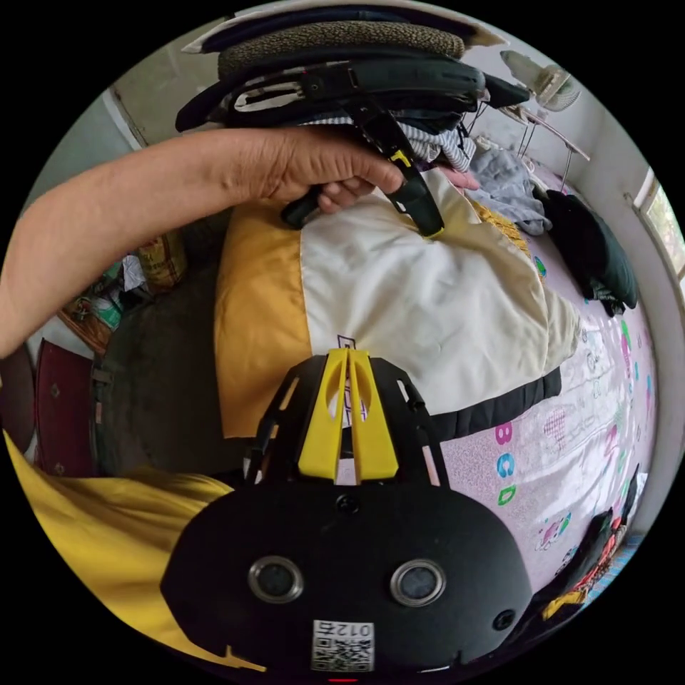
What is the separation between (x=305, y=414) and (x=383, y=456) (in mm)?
34

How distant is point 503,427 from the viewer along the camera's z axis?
0.876 feet

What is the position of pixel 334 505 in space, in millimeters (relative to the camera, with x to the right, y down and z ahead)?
(-3, 41, 44)

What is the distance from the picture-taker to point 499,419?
0.25 meters

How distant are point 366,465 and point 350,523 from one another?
0.02 meters

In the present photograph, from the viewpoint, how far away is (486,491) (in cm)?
23.4

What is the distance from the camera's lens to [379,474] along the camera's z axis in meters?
0.06

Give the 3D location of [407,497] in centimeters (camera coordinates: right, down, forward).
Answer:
(1.7, 4.0, 4.5)

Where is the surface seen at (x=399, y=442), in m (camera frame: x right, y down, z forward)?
(0.020, 0.033, 0.067)

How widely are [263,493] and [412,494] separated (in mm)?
41

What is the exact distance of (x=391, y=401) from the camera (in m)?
0.08

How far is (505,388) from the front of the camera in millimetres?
175

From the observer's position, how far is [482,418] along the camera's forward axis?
245 millimetres

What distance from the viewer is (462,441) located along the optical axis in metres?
0.27

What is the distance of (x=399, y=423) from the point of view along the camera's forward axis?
74 millimetres
